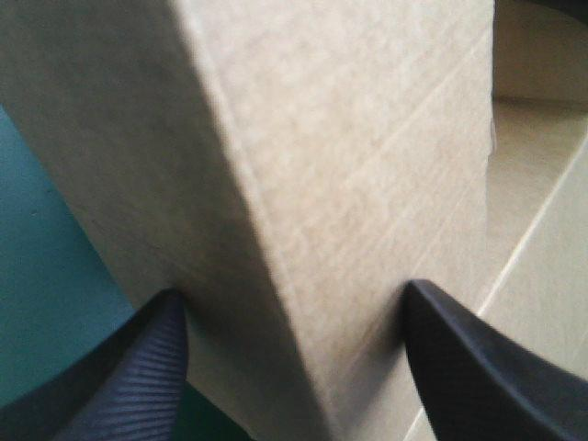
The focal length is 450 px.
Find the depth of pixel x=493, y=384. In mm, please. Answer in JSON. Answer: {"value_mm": 72}
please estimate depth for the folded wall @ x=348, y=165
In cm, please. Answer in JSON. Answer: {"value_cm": 8.9}
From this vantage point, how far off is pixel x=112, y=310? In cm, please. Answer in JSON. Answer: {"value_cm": 26.8}
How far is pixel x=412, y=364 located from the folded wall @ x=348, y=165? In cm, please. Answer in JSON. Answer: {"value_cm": 5.7}
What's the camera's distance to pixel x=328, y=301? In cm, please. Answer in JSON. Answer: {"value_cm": 9.3}
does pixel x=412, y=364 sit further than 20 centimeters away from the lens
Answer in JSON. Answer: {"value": false}
